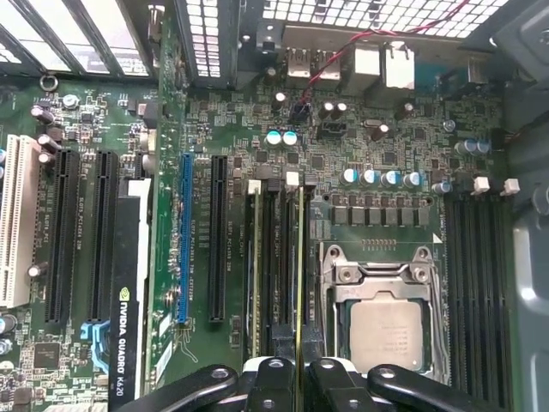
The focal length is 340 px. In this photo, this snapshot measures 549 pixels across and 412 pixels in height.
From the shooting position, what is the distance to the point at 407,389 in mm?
99

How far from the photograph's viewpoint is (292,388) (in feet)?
0.33

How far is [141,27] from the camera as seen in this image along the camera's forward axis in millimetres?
142

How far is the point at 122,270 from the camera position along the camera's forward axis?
4.67 inches

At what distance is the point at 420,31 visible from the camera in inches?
6.98

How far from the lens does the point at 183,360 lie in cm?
18.4

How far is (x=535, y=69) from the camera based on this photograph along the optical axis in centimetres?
17.2

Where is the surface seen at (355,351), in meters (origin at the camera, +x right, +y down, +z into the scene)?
(0.046, 0.079, 0.190)

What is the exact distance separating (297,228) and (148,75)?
11.9cm

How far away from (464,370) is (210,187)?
0.18 meters

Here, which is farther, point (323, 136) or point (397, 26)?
point (323, 136)

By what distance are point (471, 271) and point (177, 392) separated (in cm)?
18.9

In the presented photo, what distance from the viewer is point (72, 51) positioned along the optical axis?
0.17m

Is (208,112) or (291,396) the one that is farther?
(208,112)

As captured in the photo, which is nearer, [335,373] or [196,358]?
[335,373]

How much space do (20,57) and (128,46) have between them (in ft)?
0.19

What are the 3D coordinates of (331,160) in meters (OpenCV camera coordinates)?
(0.035, -0.030, 0.205)

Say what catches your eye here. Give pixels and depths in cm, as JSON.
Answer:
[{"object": "black graphics card", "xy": [129, 300], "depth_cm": 11.8}, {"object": "square CPU socket", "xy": [386, 326], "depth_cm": 19.3}, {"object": "green motherboard", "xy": [377, 138], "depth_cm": 20.7}]
